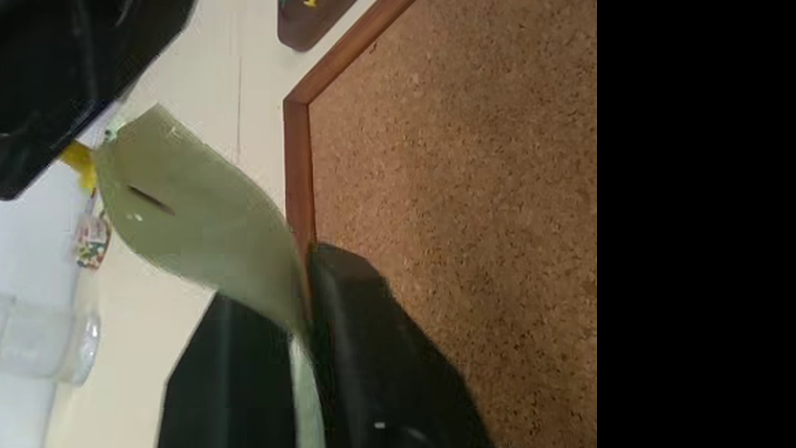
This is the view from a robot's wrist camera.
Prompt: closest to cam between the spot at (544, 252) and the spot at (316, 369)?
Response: the spot at (316, 369)

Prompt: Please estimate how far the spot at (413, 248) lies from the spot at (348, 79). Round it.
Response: 10 cm

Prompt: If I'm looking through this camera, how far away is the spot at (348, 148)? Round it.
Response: 22 cm

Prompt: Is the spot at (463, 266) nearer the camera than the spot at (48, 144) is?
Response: no

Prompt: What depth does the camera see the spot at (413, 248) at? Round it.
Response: 18 cm

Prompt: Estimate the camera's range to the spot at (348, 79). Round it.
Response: 24 cm

